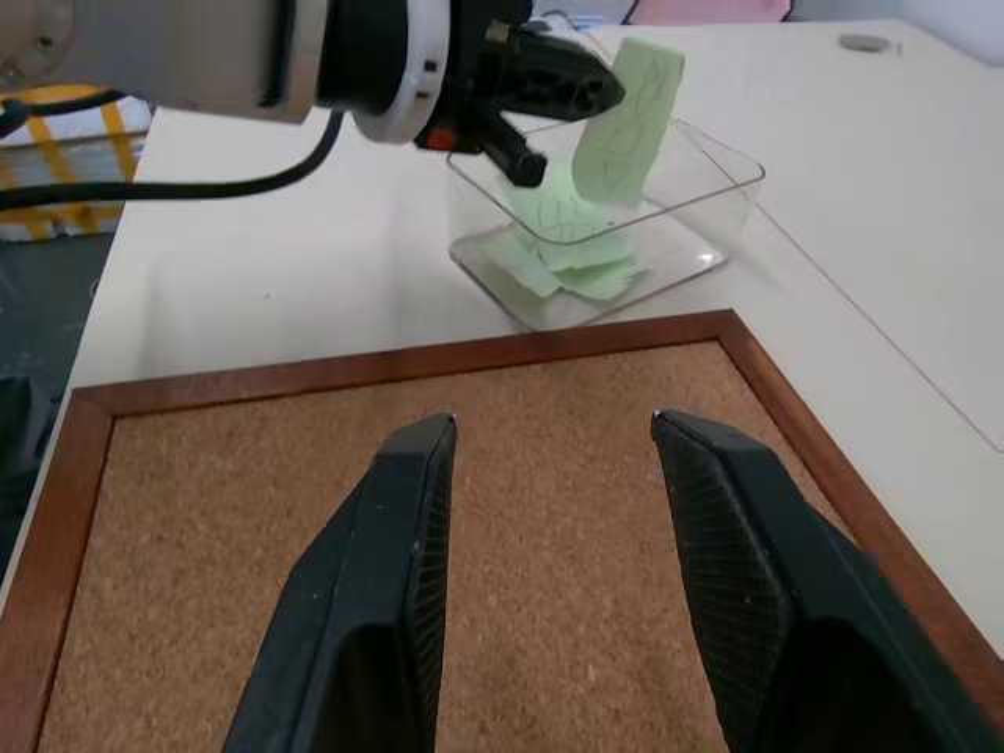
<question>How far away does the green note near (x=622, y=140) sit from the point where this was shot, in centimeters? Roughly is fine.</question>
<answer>29</answer>
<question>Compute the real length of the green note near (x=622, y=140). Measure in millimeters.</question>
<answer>77</answer>
